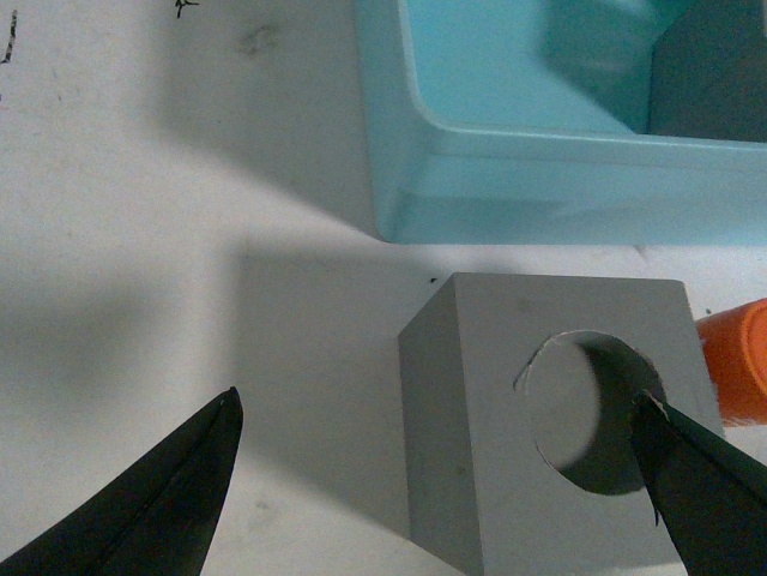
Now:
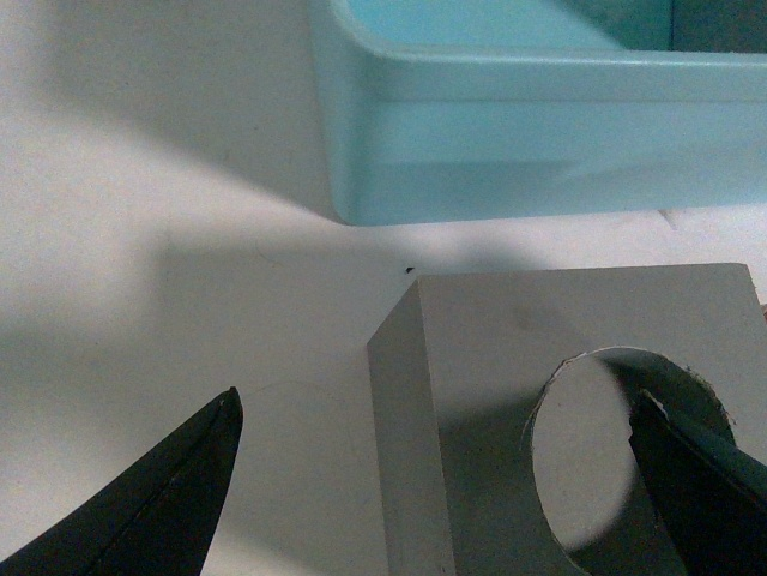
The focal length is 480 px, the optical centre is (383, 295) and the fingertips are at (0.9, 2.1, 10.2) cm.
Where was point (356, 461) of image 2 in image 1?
[386, 423]
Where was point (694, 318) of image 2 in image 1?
[643, 315]
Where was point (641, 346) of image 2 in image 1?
[605, 331]
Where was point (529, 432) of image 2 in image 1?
[524, 384]
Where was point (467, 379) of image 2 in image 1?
[485, 343]
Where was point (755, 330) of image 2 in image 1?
[684, 326]
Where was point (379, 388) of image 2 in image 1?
[408, 362]
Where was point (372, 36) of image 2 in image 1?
[436, 115]
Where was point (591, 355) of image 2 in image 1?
[569, 334]
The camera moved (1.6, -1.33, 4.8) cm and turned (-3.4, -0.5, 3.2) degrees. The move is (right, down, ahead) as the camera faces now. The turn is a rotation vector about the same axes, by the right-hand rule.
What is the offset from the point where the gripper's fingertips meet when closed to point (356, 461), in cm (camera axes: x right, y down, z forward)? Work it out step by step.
Match in image 1: (386, 423)
Lens distortion: small
Corrected for the turn = (386, 423) rotated by (3.4, 0.5, -3.2) degrees = (396, 392)
Shift in y = 392 − 461 = -69 px
Pixels from centre = 392 − 295 = 97 px
Depth = (focal length × move down − pixels from centre × move ahead) / shift = (480 × (-1.33) − 97 × 4.8) / (-69) = (-638.4 − 465.6) / (-69) = -1104 / (-69) = 16.0 cm
Right of the camera = (x − centre x) × depth / focal length = (356 − 383) × 16.0 / 480 = -0.9 cm
Down from the camera = (y − centre y) × depth / focal length = (461 − 295) × 16.0 / 480 = 5.5 cm
Offset = (right, down, depth) − fingertips = (-0.9, 5.5, 16.0) − (0.9, 2.1, 10.2) = (-1.8, 3.4, 5.8) cm
Is that point where the fingertips would close? no
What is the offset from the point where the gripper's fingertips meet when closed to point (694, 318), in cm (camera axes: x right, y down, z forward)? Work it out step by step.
Match in image 1: (643, 315)
Lens distortion: small
Corrected for the turn = (643, 315) rotated by (3.4, 0.5, -3.2) degrees = (648, 272)
Shift in x = 648 − 694 = -46 px
Pixels from centre = 648 − 383 = 265 px
Depth = (focal length × move right − pixels from centre × move ahead) / shift = (480 × 1.6 − 265 × 4.8) / (-46) = (768 − 1272) / (-46) = -504 / (-46) = 11.0 cm
Right of the camera = (x − centre x) × depth / focal length = (694 − 383) × 11.0 / 480 = 7.1 cm
Down from the camera = (y − centre y) × depth / focal length = (318 − 295) × 11.0 / 480 = 0.5 cm
Offset = (right, down, depth) − fingertips = (7.1, 0.5, 11.0) − (0.9, 2.1, 10.2) = (6.2, -1.6, 0.8) cm
Is that point where the fingertips would close? no
